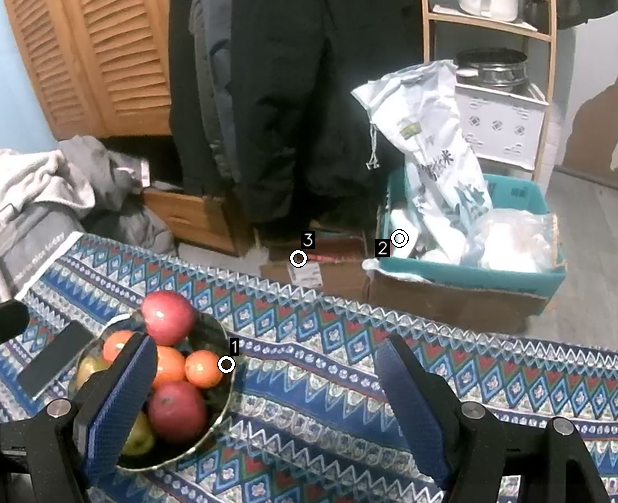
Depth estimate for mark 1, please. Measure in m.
0.395
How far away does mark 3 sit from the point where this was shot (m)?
0.924
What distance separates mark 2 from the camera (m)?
0.631
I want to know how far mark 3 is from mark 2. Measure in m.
0.355
